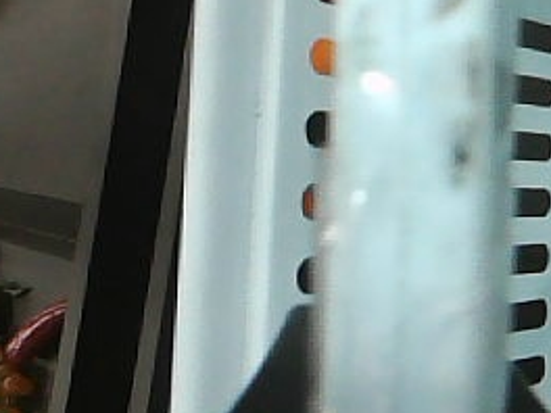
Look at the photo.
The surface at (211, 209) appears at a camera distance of two hundred nineteen millimetres.
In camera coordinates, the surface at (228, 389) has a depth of two hundred twenty-two millimetres.
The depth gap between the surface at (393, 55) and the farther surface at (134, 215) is eight hundred three millimetres.
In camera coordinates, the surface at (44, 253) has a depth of one thousand fifty-three millimetres.
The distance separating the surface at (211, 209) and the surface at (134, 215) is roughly six hundred sixty-six millimetres.
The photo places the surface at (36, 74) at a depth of one thousand eighty-six millimetres.
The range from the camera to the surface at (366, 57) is seventy-four millimetres.
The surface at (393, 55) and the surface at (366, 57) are two millimetres apart.
